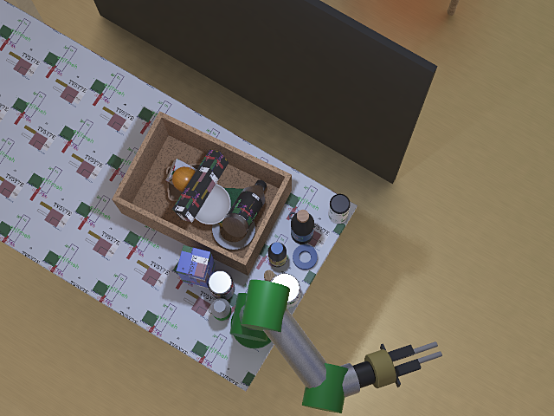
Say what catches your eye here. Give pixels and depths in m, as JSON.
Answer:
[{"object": "bottle", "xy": [221, 309], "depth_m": 2.873}]

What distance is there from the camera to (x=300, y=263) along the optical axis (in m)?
2.988

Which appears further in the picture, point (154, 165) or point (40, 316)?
point (40, 316)

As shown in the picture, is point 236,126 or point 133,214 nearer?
point 133,214

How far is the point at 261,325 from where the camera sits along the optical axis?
8.151 ft

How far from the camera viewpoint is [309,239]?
2986 millimetres

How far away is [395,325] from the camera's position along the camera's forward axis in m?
3.863

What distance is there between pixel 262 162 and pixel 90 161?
503 millimetres

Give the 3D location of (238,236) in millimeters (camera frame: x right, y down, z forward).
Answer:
(-98, 71, 2885)

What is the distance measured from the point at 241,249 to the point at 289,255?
127 millimetres

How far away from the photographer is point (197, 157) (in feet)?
10.072

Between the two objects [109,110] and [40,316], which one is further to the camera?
[40,316]

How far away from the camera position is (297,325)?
2.547 metres

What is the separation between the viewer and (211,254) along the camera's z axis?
9.674 ft

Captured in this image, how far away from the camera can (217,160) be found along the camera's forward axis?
9.493 ft

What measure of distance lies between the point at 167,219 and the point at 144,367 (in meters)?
0.968

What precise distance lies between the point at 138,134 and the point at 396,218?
1187mm

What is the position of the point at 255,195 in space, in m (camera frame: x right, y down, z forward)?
(-0.054, -0.032, 2.913)
